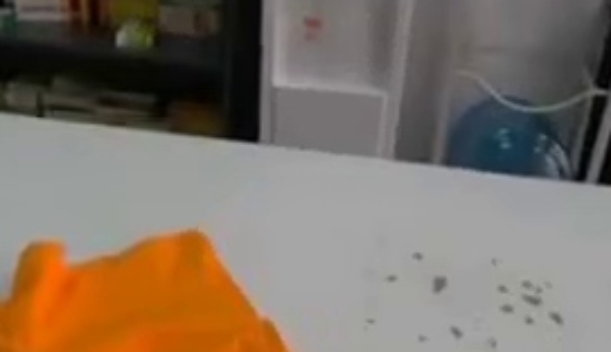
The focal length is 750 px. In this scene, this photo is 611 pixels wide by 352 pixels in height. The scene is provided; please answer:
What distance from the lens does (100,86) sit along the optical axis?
196.6cm

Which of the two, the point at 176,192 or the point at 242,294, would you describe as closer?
the point at 242,294

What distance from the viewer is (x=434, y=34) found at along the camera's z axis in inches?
69.78

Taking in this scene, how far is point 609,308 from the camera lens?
1.478ft

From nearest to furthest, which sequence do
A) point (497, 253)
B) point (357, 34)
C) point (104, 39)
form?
point (497, 253) → point (357, 34) → point (104, 39)

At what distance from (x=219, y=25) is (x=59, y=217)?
1312mm

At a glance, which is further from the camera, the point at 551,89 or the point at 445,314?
the point at 551,89

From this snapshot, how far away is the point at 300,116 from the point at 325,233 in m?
1.09

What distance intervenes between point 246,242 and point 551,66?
1482 mm

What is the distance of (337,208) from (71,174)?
0.653 feet

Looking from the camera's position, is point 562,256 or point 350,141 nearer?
point 562,256

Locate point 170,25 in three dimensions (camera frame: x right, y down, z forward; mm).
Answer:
(-320, -350, 1766)

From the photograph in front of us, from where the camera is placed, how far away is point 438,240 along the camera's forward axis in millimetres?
503

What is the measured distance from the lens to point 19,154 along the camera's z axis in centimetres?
57.3

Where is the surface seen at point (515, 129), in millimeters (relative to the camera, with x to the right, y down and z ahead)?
(459, -100, 1668)

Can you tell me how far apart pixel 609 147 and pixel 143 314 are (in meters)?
1.53

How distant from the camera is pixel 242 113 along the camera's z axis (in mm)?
1797

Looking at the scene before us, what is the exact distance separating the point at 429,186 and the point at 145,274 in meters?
0.23

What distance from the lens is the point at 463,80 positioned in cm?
179.5

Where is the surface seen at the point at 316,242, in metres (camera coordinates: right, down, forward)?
(0.007, 0.044, 0.493)

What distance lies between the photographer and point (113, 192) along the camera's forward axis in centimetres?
53.2

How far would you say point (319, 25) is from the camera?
4.946 feet

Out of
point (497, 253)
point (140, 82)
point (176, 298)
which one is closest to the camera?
point (176, 298)
